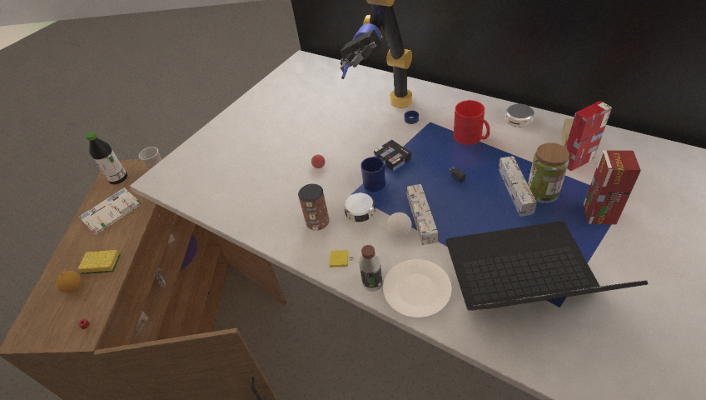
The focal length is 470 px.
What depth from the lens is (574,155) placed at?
1.307 metres

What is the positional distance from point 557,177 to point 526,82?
0.480 meters

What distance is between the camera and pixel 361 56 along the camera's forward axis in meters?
1.277

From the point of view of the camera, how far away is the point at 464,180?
53.47 inches

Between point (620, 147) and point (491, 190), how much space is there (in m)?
0.420

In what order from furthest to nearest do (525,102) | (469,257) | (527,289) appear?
(525,102) > (469,257) > (527,289)

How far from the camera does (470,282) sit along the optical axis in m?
1.117

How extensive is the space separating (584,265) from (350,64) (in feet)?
2.583

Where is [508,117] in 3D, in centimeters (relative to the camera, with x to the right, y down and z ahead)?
(49.2, -26.0, 150.0)

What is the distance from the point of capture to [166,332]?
1.707m

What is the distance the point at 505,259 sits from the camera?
114.9 cm

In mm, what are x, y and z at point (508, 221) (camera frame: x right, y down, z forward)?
(409, 56, 1246)

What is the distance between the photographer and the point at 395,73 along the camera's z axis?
156.0 centimetres

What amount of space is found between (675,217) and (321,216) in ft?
2.953

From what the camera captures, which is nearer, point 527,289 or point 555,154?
point 527,289

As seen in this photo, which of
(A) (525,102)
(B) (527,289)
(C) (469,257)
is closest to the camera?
(B) (527,289)

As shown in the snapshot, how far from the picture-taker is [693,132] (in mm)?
1362

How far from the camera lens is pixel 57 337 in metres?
1.276

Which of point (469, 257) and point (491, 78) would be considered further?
point (491, 78)

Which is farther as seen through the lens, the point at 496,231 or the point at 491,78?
the point at 491,78

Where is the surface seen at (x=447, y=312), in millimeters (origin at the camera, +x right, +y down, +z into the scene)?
(216, 256, 1084)

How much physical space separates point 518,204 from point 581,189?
197mm

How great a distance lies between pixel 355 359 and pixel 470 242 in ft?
2.891
